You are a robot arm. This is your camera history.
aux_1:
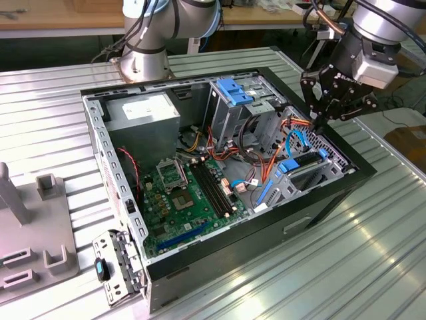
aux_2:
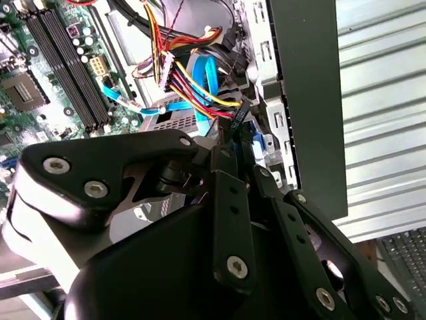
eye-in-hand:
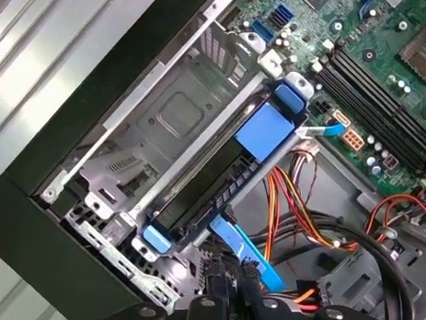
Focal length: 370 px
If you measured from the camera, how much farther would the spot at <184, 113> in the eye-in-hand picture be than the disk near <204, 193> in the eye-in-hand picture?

By about 0.147 m.

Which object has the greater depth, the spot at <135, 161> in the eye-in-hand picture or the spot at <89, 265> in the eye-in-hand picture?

The spot at <135, 161> in the eye-in-hand picture is the more distant one.

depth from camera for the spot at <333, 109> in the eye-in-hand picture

That's 0.338 m.

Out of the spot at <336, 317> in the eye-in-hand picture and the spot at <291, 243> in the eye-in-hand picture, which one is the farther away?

The spot at <291, 243> in the eye-in-hand picture, I'd say.

